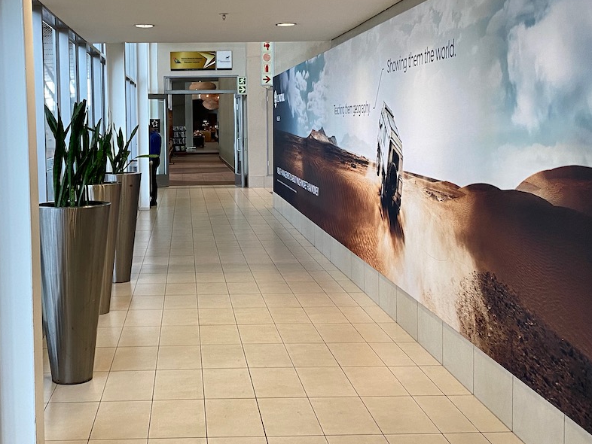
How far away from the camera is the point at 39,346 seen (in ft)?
10.8

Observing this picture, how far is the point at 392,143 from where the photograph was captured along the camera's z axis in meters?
5.96

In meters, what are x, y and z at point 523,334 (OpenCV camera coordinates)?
(1.04, 0.52, 3.77)

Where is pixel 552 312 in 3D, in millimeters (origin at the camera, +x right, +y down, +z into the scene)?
(1088, 383, 3486)

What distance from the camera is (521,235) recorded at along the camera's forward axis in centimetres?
375

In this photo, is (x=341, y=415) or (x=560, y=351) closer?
(x=560, y=351)

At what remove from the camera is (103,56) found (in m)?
10.7

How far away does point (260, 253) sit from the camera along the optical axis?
29.7 feet

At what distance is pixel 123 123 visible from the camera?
12040 millimetres

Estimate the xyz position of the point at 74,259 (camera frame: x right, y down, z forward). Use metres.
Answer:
(-1.28, 0.22, 4.36)

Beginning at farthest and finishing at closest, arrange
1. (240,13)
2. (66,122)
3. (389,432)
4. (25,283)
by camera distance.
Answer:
(66,122), (240,13), (389,432), (25,283)

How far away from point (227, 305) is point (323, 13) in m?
2.62

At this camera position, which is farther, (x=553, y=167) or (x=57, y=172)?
(x=57, y=172)

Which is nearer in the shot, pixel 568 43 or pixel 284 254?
pixel 568 43

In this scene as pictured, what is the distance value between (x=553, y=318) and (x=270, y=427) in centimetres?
148

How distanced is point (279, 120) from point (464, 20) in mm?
7612

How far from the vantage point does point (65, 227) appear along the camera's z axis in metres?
4.28

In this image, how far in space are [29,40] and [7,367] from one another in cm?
140

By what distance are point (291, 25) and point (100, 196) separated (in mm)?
2903

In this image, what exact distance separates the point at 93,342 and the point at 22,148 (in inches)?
72.6

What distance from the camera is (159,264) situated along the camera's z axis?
27.2 feet

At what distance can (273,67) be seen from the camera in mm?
14439

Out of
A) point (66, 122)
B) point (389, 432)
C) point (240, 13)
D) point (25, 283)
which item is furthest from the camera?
point (66, 122)
